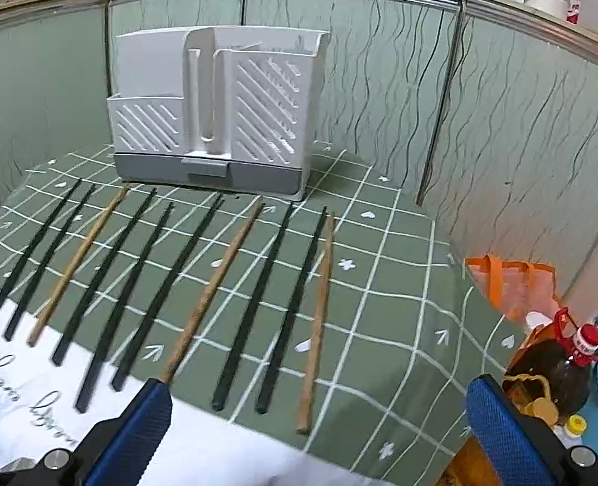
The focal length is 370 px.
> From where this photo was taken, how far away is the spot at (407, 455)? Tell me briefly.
Roughly 24.4 centimetres.
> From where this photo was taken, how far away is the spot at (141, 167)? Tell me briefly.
Roughly 40.8 centimetres.
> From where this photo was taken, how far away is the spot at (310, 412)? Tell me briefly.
Roughly 20.5 centimetres.
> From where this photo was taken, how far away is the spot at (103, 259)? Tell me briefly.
Roughly 30.4 centimetres.
